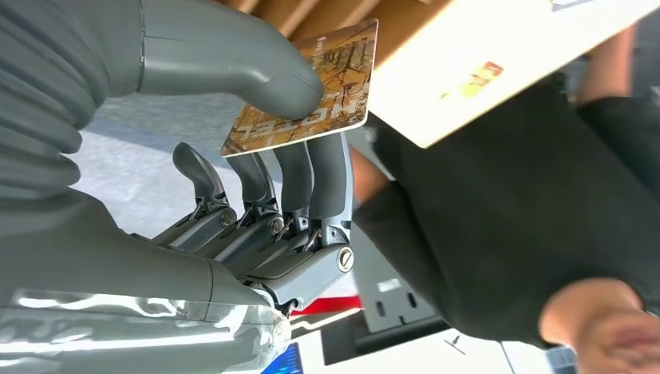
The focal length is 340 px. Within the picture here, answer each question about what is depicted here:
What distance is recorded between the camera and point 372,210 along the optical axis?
628mm

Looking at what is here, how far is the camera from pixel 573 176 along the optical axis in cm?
49.2

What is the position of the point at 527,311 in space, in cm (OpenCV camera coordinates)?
(27.1, 17.1, 46.8)

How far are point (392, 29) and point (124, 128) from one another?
93.0cm

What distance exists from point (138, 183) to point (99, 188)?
11.2cm

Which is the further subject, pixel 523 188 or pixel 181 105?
pixel 181 105

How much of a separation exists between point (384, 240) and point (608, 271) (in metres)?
0.316

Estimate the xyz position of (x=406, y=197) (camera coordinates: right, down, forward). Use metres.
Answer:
(0.141, 0.020, 0.634)

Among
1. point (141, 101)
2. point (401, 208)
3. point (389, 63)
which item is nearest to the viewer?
point (389, 63)

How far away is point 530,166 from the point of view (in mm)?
517

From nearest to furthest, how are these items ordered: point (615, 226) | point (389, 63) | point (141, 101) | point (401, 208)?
1. point (389, 63)
2. point (615, 226)
3. point (401, 208)
4. point (141, 101)

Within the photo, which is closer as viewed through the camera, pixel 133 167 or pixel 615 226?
pixel 615 226

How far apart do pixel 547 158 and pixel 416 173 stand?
19.7 centimetres

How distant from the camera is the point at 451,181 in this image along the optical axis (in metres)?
0.568

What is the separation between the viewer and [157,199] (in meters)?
1.237

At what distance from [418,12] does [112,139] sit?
3.236 feet

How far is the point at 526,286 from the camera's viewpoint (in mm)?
474

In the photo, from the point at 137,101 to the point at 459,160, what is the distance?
0.794 m

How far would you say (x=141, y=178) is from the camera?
43.86 inches

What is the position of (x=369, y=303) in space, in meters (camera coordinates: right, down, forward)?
(0.108, 0.323, 0.947)

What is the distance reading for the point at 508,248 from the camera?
0.497m

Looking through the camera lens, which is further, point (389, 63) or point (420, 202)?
point (420, 202)

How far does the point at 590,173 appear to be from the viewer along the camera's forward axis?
0.488 meters
